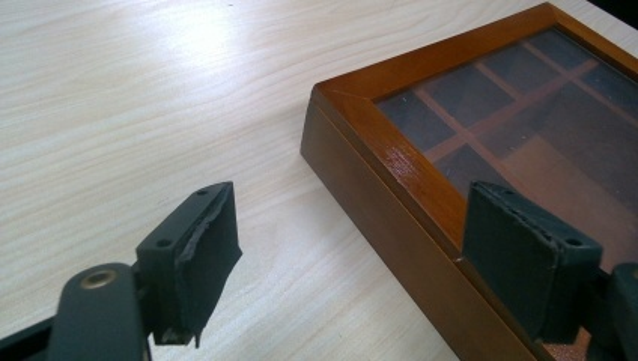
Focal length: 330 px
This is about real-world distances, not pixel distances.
**How far is it from the spot at (294, 251) over to the spot at (166, 33)? Roughly is fine.**
about 22 centimeters

**Quick one: depth of the spot at (182, 121)? Roughly is fine.**
about 23 centimeters

**Where along the depth axis is the spot at (488, 59), counting from the camera? Roughly is fine.**
about 23 centimeters

**What's the distance from my viewpoint to the spot at (336, 131)? Roughly is fine.**
about 18 centimeters

**What is the direct line distance between the spot at (280, 348) and the spot at (336, 131)? Roughly is fine.**
about 12 centimeters

**How far away does the spot at (518, 244) sit from the point where this was shot? Roughly is fine.**
about 7 centimeters

**distance camera the spot at (280, 348)
Roughly is fine.**
about 16 centimeters

**How far away does the spot at (294, 251) sit from the point where this was shot? Roughly is fine.**
about 19 centimeters

